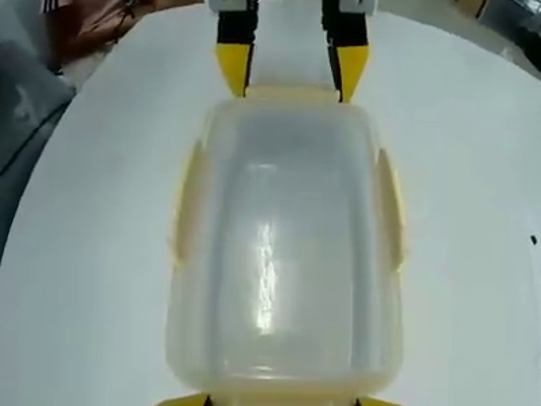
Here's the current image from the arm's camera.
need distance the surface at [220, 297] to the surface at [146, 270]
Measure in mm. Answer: 72
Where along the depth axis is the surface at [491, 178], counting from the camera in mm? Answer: 250
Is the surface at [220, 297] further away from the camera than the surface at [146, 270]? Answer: No.
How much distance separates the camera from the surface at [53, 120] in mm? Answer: 318
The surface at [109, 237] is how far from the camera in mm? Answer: 215
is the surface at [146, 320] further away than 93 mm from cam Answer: Yes.
